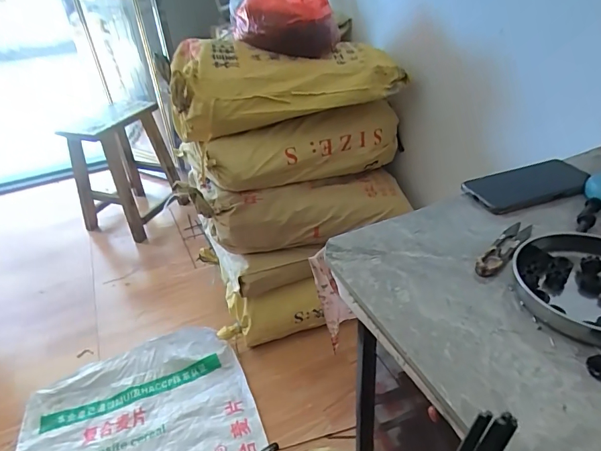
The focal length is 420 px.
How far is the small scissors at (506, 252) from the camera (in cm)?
47.5
